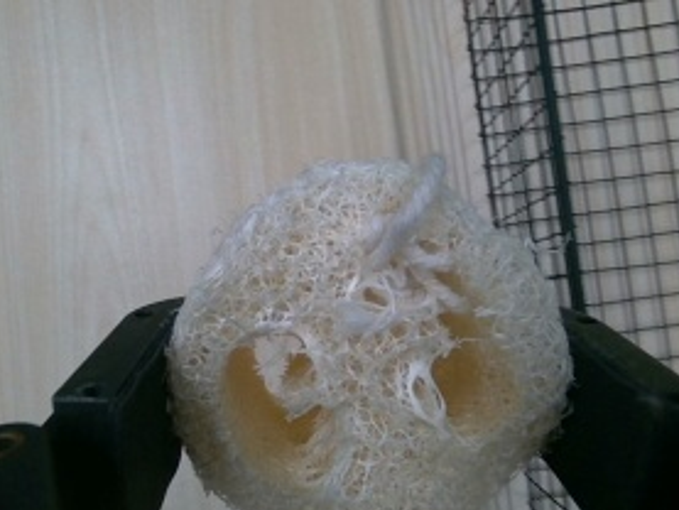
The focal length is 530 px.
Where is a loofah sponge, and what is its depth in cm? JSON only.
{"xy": [371, 361], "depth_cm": 7.3}
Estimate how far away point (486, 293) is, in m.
0.074
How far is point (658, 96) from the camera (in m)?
0.229
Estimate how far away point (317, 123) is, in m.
0.237
